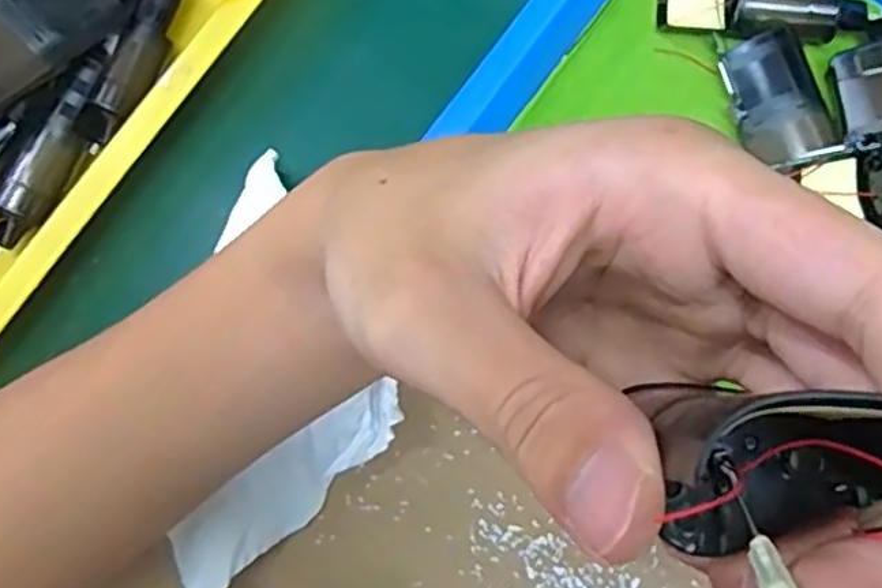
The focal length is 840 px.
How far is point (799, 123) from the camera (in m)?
0.337
